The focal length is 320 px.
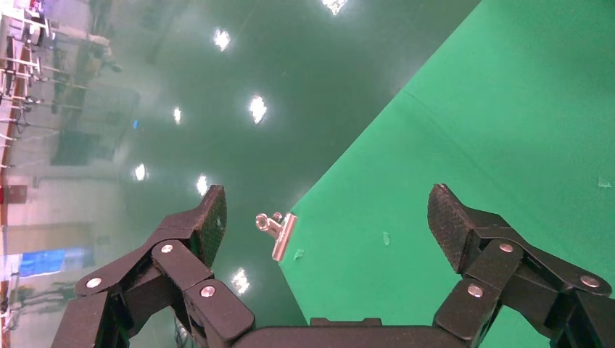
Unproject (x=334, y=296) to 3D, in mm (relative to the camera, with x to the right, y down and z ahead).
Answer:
(34, 154, 406)

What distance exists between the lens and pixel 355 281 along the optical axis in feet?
1.26

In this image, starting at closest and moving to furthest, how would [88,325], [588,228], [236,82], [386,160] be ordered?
1. [88,325]
2. [588,228]
3. [386,160]
4. [236,82]

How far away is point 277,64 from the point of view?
483 mm

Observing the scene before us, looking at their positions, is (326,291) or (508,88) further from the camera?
(326,291)

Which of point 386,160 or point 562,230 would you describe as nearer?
point 562,230

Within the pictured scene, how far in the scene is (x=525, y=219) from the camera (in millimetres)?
273

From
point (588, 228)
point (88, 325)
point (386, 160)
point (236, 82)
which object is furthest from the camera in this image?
point (236, 82)

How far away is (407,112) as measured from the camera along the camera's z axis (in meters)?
0.34

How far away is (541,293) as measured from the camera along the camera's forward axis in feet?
0.31

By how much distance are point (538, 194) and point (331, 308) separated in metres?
0.27

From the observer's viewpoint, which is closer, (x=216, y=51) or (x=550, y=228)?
(x=550, y=228)

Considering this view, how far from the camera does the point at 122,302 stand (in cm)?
9.3

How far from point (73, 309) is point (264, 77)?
465mm

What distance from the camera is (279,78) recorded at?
479mm

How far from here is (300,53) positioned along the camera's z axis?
45.1 cm

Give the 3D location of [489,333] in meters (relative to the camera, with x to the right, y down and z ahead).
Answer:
(0.169, 0.146, 0.291)

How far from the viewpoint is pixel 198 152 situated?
634mm

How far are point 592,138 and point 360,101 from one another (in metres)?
0.22

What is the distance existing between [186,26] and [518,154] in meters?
0.68

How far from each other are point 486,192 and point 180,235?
27.8cm

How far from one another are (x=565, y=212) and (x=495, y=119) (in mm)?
96

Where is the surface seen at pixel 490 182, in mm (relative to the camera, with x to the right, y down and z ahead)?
(169, 4, 291)
